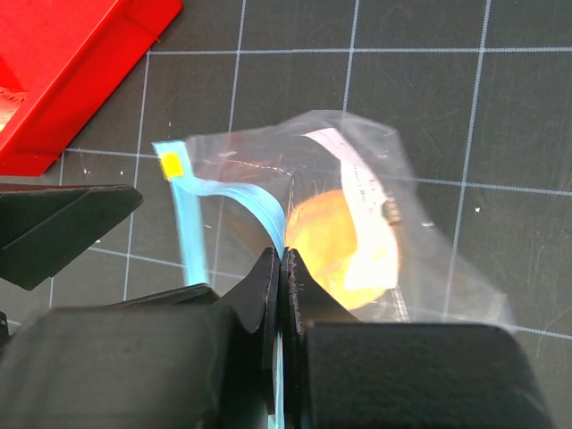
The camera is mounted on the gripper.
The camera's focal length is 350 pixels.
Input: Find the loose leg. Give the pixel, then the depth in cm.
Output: not found
Input: Find the real distance, not the image one, between the spot at column 302, row 151 and the spot at column 336, row 27.
Output: approximately 11.4 centimetres
Input: Give the pixel coordinates of the zip-top bag.
Output: column 429, row 246
Input: Give a pixel on a label, and its distance along the optical axis in cm.
Output: column 353, row 165, 30.7 centimetres
Input: Who is nearer to the camera, the spot at column 281, row 77 or the spot at column 550, row 224?
Output: the spot at column 550, row 224
